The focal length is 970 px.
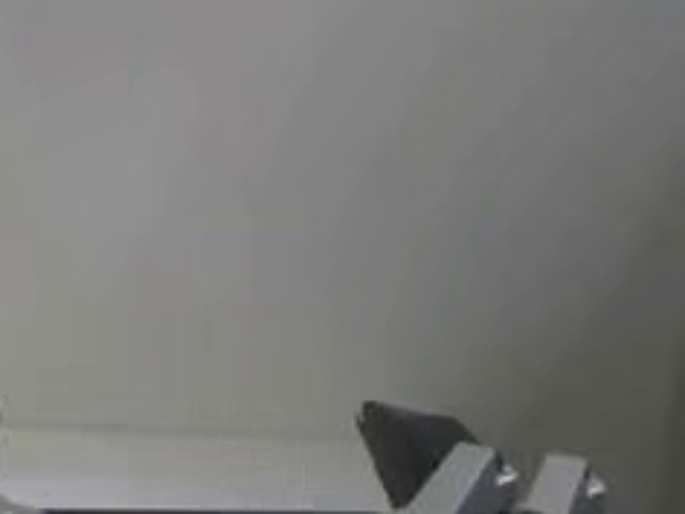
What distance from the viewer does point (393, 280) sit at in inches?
30.82

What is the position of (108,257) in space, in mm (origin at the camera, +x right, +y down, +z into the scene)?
(-176, 0, 709)

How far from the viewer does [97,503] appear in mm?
571

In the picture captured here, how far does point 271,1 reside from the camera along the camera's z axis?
726 mm

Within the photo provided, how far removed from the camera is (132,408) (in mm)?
726

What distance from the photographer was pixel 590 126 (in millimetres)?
819

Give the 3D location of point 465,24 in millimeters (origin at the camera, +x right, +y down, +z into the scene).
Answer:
(92, -181, 776)

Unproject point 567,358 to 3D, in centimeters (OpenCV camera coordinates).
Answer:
(17.5, 8.0, 83.7)

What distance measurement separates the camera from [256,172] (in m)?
0.738

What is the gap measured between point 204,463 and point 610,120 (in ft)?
1.389

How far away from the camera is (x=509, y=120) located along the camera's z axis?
0.797 m

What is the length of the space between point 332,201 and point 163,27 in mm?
186

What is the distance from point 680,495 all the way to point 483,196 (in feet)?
1.001

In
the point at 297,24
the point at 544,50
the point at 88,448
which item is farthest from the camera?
the point at 544,50

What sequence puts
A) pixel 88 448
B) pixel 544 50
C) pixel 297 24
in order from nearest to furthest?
1. pixel 88 448
2. pixel 297 24
3. pixel 544 50

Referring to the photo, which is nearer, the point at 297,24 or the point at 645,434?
the point at 297,24

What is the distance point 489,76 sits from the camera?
2.584 ft

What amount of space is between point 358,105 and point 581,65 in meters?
0.186

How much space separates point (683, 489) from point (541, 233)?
25.0 centimetres

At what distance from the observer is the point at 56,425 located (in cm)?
70.7

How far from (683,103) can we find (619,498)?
32.5 cm

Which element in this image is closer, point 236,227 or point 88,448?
point 88,448
